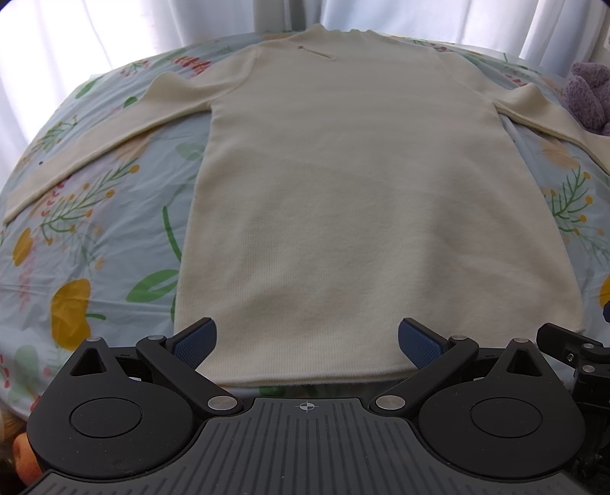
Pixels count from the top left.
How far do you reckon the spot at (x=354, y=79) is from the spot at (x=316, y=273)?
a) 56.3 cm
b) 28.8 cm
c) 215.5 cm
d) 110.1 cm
b)
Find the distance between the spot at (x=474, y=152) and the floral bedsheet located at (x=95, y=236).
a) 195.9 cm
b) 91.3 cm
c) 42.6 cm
c)
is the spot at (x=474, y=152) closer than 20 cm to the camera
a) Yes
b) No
b)
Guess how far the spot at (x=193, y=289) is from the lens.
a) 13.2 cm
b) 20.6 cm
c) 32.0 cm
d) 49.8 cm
b)
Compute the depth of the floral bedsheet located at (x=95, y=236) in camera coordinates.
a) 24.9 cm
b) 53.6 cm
a)
